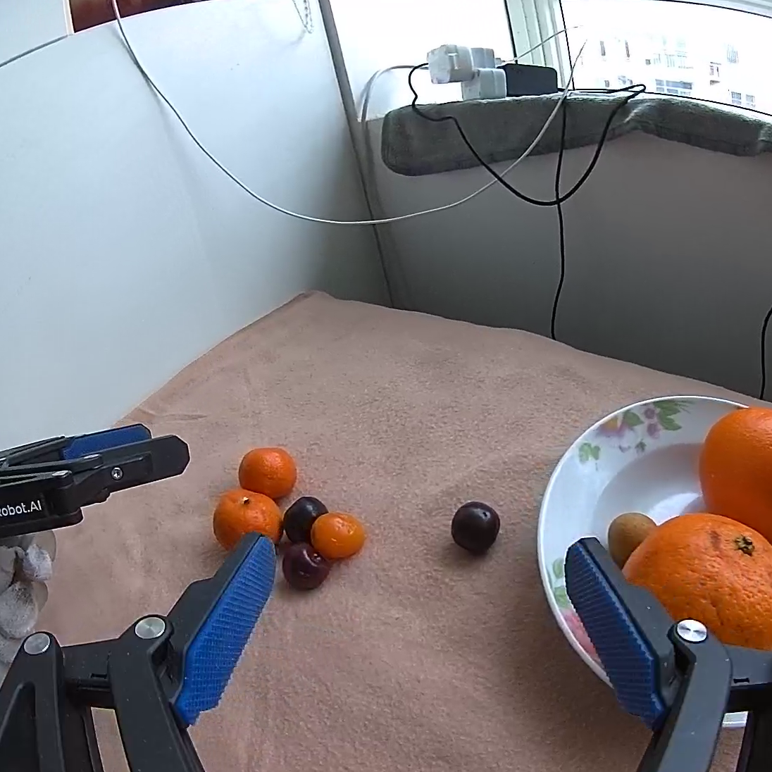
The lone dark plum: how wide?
To fit around the lone dark plum, the fingers should spread 0.9 inches.
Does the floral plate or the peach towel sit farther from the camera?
For the floral plate versus the peach towel, the deeper object is the floral plate.
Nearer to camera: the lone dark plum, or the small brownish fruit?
Between the lone dark plum and the small brownish fruit, the one that comes first in depth is the small brownish fruit.
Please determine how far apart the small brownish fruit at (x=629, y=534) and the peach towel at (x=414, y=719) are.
The vector from the small brownish fruit to the peach towel has a length of 4.8 inches.
